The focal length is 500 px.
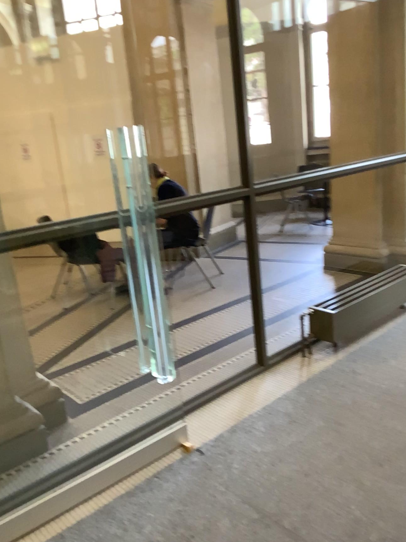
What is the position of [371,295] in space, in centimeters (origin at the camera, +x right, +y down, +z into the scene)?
(117, 17, 345)

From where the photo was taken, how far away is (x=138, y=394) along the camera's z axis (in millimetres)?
3062

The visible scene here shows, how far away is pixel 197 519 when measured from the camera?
1988 mm

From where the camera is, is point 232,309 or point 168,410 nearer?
point 168,410

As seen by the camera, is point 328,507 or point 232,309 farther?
point 232,309

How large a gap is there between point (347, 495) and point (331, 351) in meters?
1.33

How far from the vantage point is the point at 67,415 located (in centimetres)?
288

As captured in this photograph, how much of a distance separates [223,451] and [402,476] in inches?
31.5

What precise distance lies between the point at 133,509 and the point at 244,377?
3.81 ft

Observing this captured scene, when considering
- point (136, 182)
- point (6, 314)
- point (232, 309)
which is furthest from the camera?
point (232, 309)

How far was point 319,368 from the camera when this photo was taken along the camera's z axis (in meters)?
3.09

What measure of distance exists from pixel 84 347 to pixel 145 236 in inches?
76.6

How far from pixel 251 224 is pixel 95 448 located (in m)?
1.45

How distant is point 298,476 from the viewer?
2.16 metres

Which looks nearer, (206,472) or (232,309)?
(206,472)

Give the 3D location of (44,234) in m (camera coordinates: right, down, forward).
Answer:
(-0.68, -0.16, 2.13)

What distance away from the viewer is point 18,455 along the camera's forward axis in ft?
8.22

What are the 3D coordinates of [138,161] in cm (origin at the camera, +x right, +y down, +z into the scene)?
(-27, -47, 212)

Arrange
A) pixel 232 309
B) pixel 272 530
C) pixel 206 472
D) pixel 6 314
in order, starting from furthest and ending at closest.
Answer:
1. pixel 232 309
2. pixel 6 314
3. pixel 206 472
4. pixel 272 530

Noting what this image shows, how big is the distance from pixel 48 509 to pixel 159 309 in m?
0.93

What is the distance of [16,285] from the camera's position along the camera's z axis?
107 inches

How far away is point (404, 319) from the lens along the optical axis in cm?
371

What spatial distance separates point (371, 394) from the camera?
272cm
